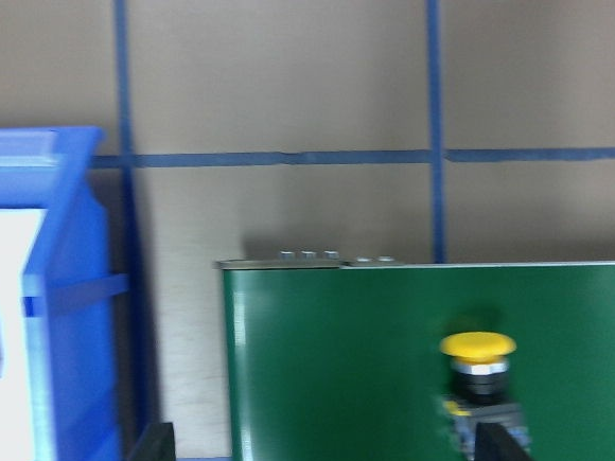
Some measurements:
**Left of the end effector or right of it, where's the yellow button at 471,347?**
Right.

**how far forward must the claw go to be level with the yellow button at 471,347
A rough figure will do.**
15 cm.

